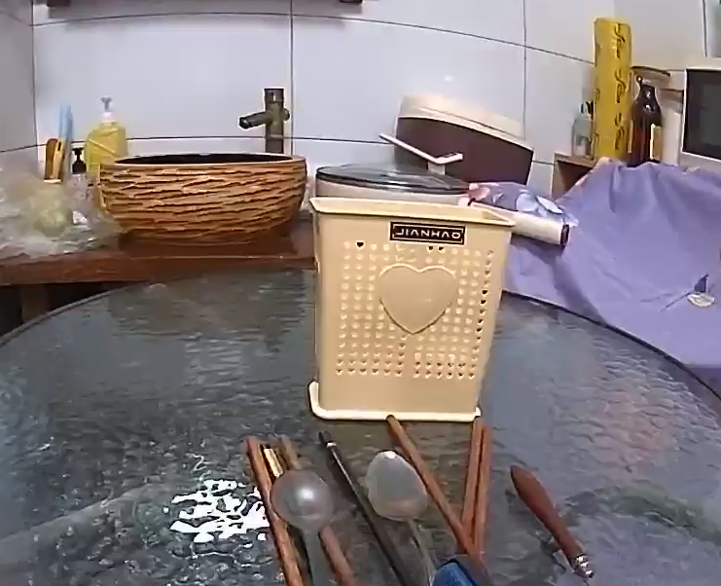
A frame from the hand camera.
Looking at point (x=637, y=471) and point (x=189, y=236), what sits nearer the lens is point (x=637, y=471).
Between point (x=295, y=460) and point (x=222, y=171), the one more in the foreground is point (x=295, y=460).
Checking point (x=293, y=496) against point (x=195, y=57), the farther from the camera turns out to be point (x=195, y=57).
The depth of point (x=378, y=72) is 1370mm.
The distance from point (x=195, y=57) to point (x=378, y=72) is 424mm.
